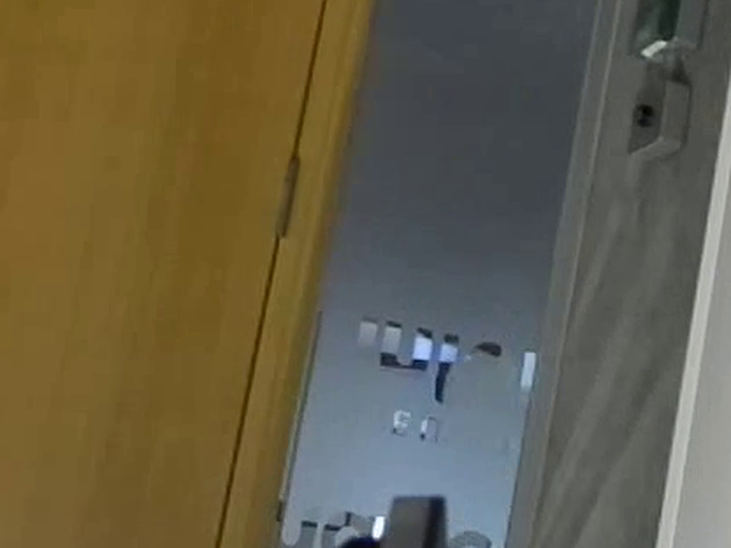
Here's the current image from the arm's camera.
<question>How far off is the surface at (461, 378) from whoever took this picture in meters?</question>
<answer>1.70 m</answer>
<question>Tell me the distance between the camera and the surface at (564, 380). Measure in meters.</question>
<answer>1.68 m</answer>
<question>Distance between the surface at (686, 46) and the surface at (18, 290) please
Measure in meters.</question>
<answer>0.89 m</answer>
